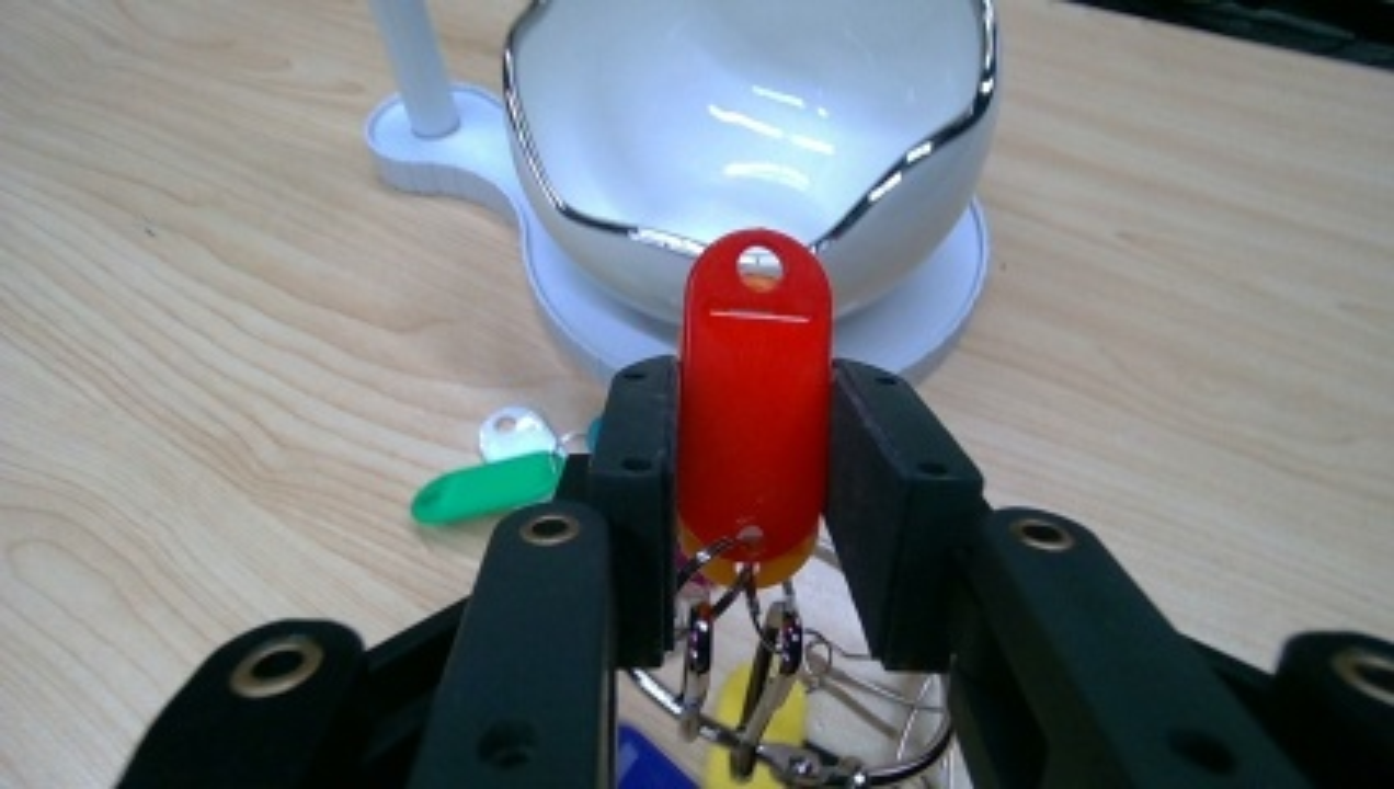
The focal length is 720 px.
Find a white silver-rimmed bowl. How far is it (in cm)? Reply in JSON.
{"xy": [757, 113], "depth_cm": 25.2}
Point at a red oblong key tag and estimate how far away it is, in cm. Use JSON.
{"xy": [757, 396], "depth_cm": 10.5}
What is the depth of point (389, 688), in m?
0.063
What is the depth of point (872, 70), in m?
0.230
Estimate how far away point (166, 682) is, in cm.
18.6
